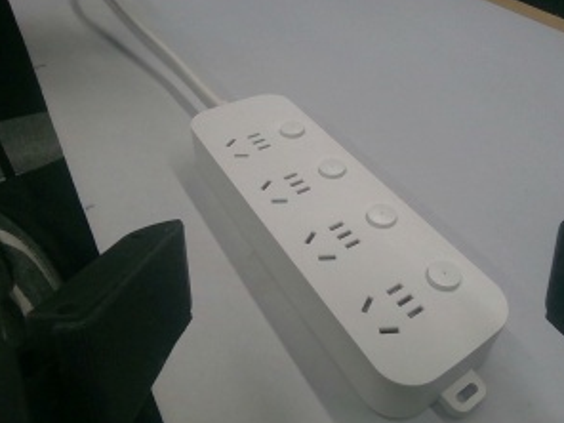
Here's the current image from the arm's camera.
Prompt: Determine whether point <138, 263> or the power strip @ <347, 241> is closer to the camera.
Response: Point <138, 263>.

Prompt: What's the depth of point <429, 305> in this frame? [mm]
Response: 163 mm.

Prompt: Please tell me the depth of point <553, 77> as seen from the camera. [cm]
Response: 37.0 cm.

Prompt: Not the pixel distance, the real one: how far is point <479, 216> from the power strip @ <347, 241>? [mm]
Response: 106 mm.

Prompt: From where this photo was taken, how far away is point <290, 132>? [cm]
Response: 24.6 cm.

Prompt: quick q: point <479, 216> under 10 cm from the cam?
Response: No.

